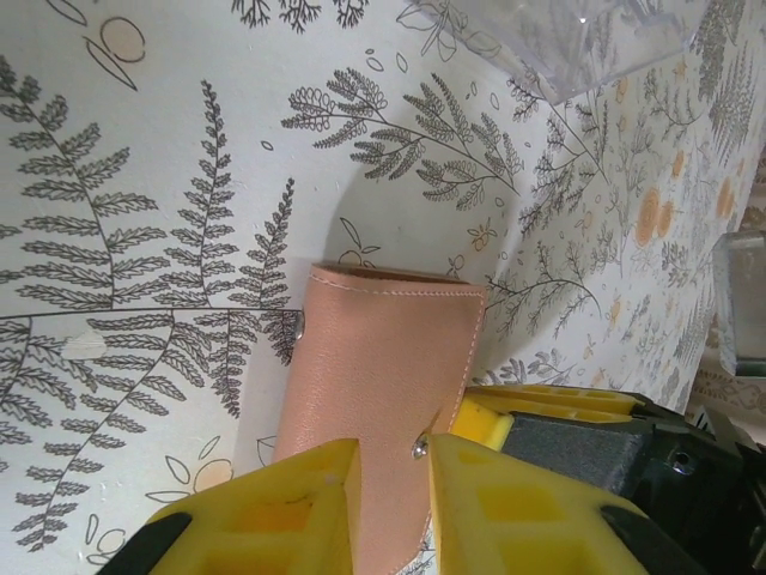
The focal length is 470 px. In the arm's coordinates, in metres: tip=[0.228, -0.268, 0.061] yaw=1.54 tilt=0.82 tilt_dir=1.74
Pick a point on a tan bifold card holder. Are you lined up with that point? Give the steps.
Tan bifold card holder: pixel (387, 344)
Spot straight below the gripper: (292, 396)
Error right in the picture ≈ 0.027 m
Error up in the picture ≈ 0.009 m
Picture right, in the arm's axes = (cos(yaw), sin(yaw)) = (cos(1.54), sin(1.54)) = (0.031, 1.000)
Picture up, in the arm's axes = (-sin(yaw), cos(yaw)) = (-1.000, 0.031)
Move = error right × picture right + error up × picture up = 0.027 × (0.031, 1.000) + 0.009 × (-1.000, 0.031) = (-0.008, 0.027) m
Target = tip + move = (0.228, -0.268) + (-0.008, 0.027) = (0.220, -0.241) m
Distance to move = √((-0.008)² + 0.027²) = 0.028 m
Lined up (within 0.02 m)? 0.028 ≥ 0.02, so no
